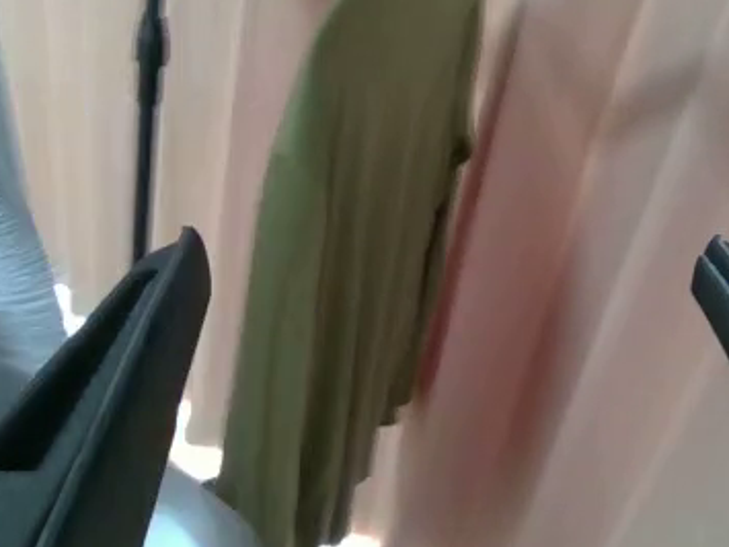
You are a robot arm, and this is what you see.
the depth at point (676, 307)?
~0.584 m
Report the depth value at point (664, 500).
~0.671 m
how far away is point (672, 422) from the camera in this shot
~0.630 m
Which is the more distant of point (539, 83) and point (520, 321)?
point (520, 321)
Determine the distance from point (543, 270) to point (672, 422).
~0.193 m
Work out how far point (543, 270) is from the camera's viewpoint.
~0.655 m
